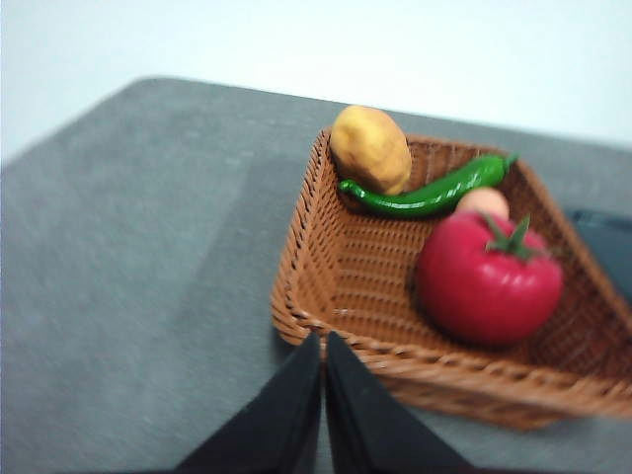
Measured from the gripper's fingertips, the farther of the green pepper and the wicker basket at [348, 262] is the green pepper.
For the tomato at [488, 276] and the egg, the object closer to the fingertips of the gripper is the tomato.
